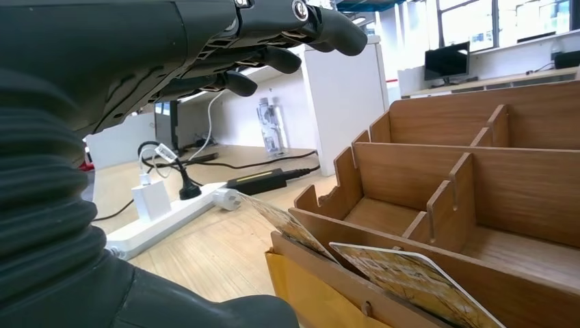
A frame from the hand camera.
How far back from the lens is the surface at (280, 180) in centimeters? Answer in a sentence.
The distance from the camera to the surface at (280, 180) is 53 centimetres.
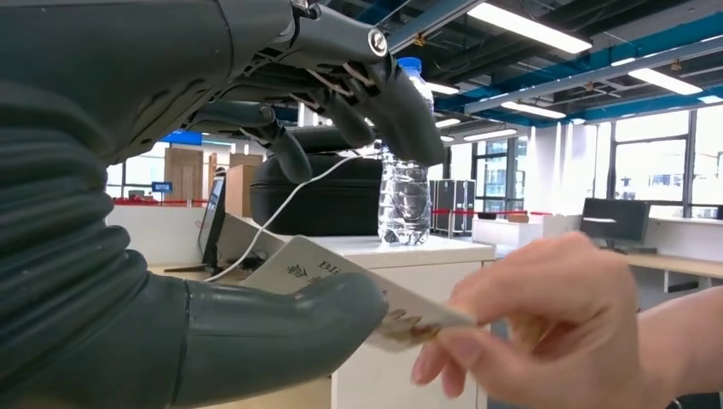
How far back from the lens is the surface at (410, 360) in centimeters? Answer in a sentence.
The distance from the camera to the surface at (410, 360) is 40 centimetres.
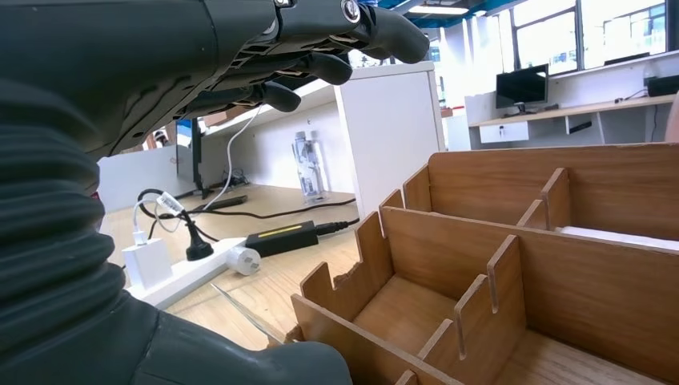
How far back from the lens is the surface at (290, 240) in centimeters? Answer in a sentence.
The distance from the camera to the surface at (290, 240) is 51 centimetres.
